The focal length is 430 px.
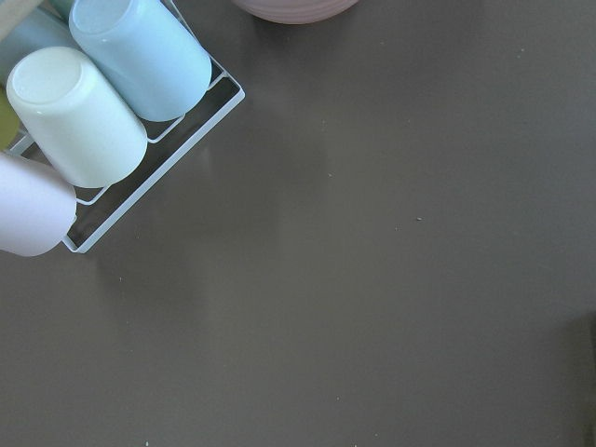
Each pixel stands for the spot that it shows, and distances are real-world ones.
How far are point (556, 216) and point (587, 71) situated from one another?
138 mm

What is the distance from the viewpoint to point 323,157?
0.41 metres

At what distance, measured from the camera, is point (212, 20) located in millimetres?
445

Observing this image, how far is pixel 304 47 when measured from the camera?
0.43 meters

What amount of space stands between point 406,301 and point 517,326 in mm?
94

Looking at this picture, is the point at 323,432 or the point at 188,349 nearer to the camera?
the point at 323,432

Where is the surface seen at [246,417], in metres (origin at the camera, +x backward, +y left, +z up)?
(-0.387, 0.047, -0.171)

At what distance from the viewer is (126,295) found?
416 mm

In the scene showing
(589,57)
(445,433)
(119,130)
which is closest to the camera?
(119,130)

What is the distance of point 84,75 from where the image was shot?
0.28m

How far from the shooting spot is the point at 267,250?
405 mm

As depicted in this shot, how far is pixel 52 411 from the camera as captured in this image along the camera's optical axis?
0.41 m

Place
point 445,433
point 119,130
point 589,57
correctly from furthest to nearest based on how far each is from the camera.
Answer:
point 589,57 > point 445,433 > point 119,130

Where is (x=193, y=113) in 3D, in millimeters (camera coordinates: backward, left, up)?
(-428, 104, 112)

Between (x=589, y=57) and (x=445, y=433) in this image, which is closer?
(x=445, y=433)

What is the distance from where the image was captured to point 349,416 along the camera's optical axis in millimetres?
376

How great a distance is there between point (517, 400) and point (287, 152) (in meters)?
0.30

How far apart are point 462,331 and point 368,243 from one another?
0.11 meters

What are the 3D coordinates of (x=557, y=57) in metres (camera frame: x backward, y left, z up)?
(-0.395, -0.237, 0.155)

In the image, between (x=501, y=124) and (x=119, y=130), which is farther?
(x=501, y=124)

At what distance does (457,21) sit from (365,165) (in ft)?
0.54

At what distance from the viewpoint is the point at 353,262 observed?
39.4 cm

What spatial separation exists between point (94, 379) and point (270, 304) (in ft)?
0.60
